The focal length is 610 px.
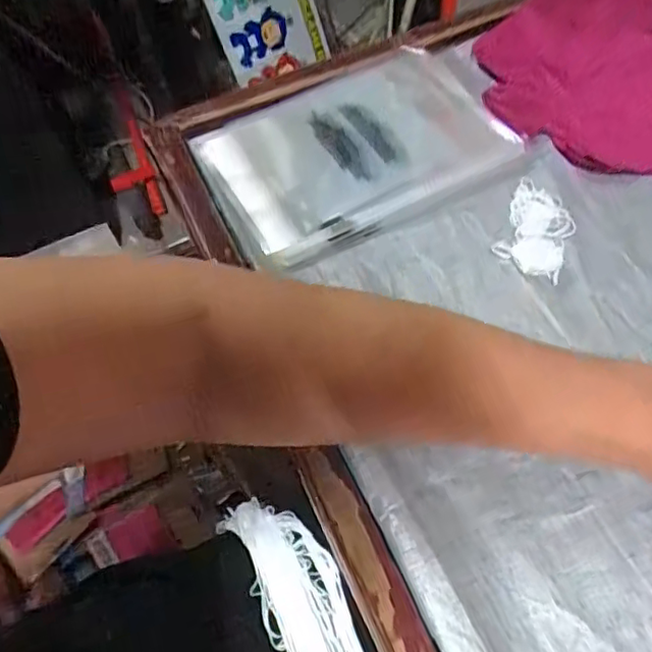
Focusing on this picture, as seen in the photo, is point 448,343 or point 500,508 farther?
point 500,508

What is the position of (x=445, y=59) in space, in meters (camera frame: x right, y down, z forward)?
(0.094, -0.210, 0.477)

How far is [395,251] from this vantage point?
1.274 ft

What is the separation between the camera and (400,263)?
0.38 metres

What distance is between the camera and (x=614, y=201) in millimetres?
402

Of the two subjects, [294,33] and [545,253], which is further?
[294,33]

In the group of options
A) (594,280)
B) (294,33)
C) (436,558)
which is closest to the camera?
(436,558)

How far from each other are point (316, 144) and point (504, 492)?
0.26 m

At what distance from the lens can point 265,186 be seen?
0.41 metres

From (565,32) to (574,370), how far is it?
354 mm

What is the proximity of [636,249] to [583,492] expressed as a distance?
0.17 meters

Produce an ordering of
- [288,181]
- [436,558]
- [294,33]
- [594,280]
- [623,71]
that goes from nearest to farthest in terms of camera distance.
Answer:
[436,558]
[594,280]
[288,181]
[623,71]
[294,33]

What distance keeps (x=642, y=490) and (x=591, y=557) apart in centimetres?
4.4

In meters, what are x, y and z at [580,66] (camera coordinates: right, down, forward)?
(0.203, -0.207, 0.482)

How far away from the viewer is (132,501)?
823 millimetres

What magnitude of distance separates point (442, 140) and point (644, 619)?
31.1cm

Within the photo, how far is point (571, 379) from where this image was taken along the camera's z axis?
27.1cm

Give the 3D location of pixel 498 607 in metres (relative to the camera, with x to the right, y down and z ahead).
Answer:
(0.078, 0.127, 0.274)

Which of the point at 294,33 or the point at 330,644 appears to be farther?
the point at 294,33

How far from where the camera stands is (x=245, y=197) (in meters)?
0.41

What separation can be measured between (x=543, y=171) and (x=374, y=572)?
0.948ft

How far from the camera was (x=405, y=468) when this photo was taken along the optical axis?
0.31 metres

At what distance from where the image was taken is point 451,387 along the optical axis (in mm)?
253
